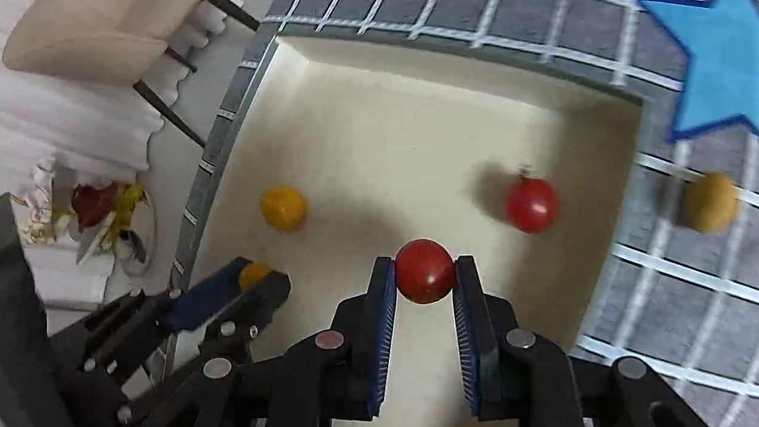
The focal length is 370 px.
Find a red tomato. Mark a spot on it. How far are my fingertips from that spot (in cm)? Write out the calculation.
Where the fingertips would meet: at (425, 278), depth ≈ 12.9 cm
Red tomato: at (424, 270), depth ≈ 11.0 cm
Ahead = object depth - fingertip depth = 11.0 - 12.9 = -1.9 cm
Right of the fingertips ≈ 0.0 cm
Down from the fingertips ≈ -0.8 cm
Straight-line distance = √(ahead² + right² + down²) = √((-1.9)² + 0.0² + (-0.8)²) = 2.1 cm
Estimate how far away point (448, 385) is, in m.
0.153
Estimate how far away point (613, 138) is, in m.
0.150
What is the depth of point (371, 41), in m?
0.179
